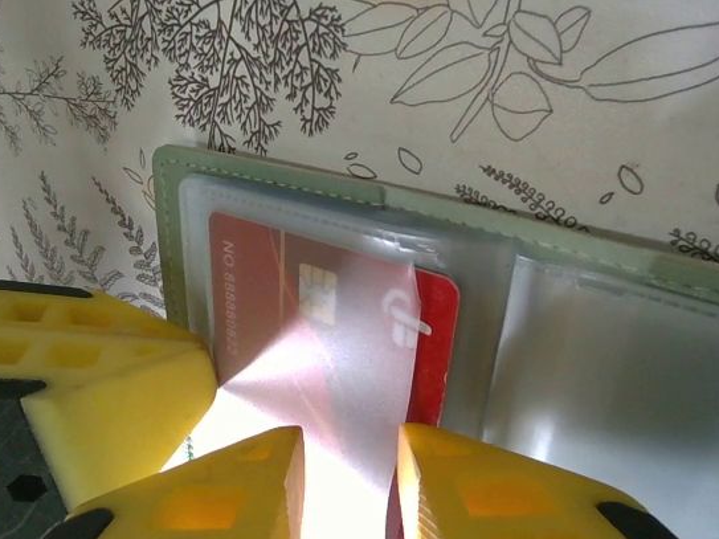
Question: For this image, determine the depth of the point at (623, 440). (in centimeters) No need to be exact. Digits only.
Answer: 8

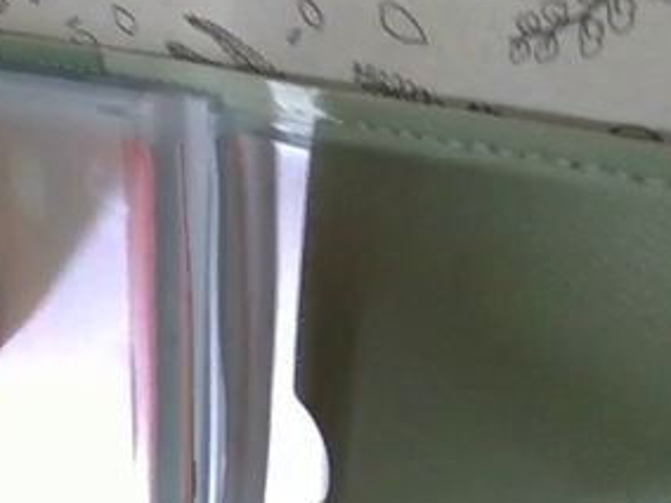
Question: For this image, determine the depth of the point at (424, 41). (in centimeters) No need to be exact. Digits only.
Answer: 11

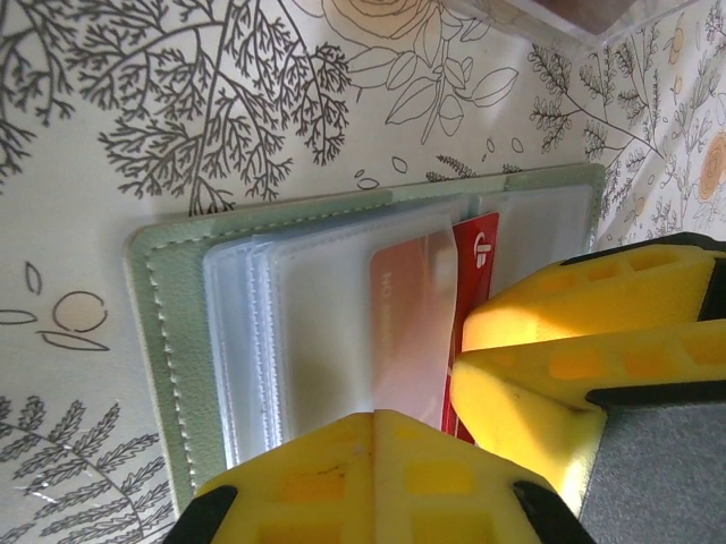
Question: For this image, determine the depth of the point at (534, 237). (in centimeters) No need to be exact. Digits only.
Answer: 15

